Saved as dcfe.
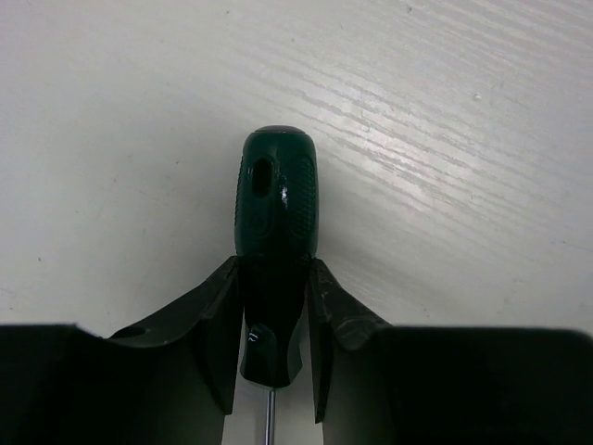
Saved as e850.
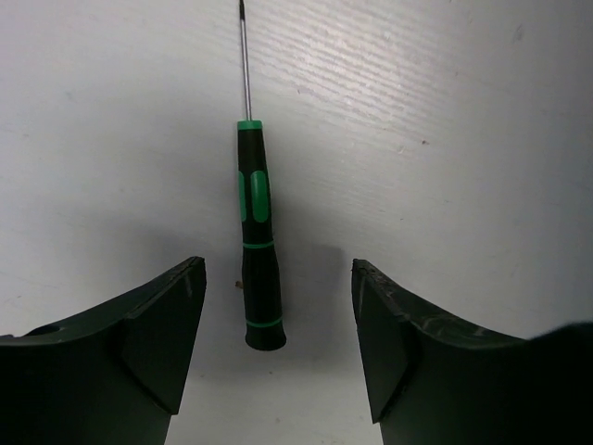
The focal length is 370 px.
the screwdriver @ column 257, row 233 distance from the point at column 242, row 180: 2 centimeters.
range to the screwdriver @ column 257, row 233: 15 centimeters.
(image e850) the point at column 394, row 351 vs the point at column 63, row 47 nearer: The point at column 394, row 351.
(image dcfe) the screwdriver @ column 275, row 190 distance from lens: 12 centimeters.
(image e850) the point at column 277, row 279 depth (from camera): 16 centimeters.
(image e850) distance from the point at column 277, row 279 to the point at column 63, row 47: 13 centimeters.
